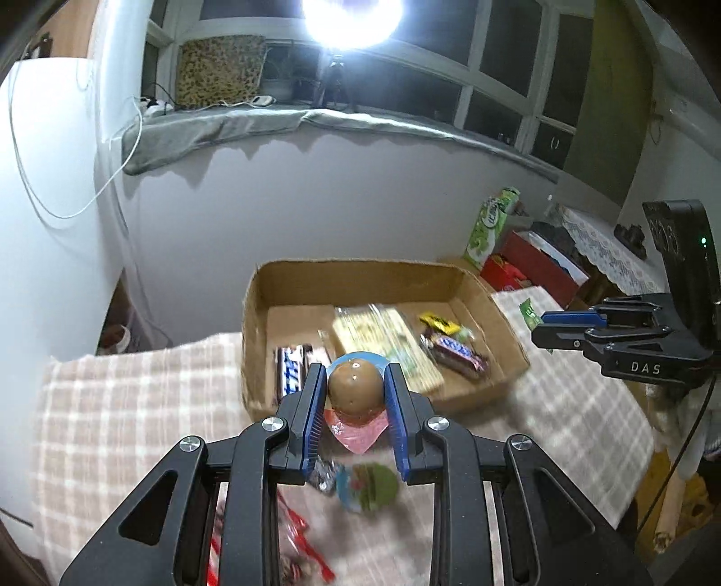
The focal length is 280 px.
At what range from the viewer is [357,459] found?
20.5 cm

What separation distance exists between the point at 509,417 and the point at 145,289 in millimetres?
812

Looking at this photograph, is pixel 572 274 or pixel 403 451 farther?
pixel 572 274

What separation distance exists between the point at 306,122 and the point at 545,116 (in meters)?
2.048

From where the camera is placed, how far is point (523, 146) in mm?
1604

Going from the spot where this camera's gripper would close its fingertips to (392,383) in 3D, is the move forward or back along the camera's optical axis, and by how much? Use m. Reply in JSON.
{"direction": "back", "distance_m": 0.024}

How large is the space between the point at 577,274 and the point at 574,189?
53.7cm

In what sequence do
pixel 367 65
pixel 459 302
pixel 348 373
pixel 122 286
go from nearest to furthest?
pixel 348 373, pixel 459 302, pixel 122 286, pixel 367 65

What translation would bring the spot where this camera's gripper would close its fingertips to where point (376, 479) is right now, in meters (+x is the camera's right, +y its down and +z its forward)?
(0.016, 0.101, 0.048)

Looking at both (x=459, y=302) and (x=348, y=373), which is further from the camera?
(x=459, y=302)

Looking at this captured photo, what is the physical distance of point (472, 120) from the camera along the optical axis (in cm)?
138.5

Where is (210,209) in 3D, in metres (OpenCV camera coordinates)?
(-0.328, -0.205, 0.543)

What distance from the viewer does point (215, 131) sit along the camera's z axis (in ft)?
1.414

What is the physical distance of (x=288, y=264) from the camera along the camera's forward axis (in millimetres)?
288

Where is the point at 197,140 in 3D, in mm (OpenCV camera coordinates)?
(-314, -317, 421)

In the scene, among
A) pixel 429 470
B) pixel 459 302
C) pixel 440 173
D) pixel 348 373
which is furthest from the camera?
pixel 440 173

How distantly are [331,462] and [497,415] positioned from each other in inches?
7.11

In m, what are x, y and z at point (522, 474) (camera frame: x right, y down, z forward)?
(0.044, 0.046, 0.052)

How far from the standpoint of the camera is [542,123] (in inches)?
56.93

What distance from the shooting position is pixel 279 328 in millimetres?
293

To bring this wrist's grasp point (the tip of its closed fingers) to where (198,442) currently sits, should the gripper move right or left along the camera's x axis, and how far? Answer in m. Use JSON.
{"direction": "left", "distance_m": 0.047}

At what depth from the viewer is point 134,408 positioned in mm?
187

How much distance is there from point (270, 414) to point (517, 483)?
0.508 ft

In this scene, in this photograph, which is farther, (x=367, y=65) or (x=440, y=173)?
(x=367, y=65)

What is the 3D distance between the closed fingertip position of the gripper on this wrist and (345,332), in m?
0.129

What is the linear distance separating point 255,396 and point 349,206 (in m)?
0.584

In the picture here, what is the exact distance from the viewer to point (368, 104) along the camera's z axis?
114.9cm
